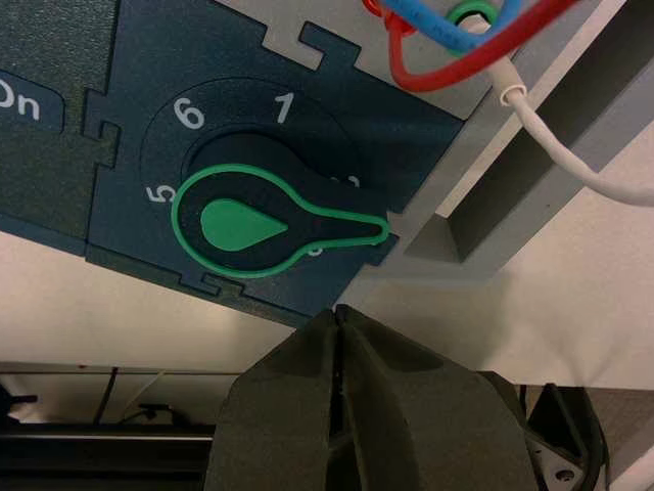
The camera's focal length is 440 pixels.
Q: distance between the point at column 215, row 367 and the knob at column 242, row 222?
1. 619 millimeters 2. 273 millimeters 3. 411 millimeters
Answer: 2
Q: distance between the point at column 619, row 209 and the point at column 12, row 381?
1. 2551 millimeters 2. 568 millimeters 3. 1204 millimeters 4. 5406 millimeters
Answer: 2
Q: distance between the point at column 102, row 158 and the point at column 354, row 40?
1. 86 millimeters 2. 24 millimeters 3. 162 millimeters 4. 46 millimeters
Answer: 1
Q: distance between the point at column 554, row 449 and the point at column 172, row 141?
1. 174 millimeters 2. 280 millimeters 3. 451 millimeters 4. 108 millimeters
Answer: 2
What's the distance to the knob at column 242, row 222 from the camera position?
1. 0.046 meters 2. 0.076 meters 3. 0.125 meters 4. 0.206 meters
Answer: 3
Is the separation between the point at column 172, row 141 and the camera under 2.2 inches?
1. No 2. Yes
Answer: 1
